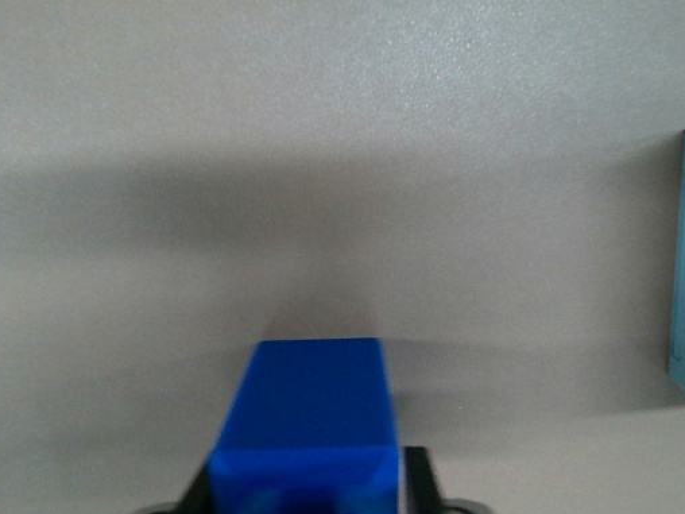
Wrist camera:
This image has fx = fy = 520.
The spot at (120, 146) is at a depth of 0.171 m.
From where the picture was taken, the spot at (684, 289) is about 0.173 m away.
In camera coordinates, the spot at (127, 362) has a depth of 0.189 m.
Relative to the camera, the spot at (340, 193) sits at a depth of 0.174 m.
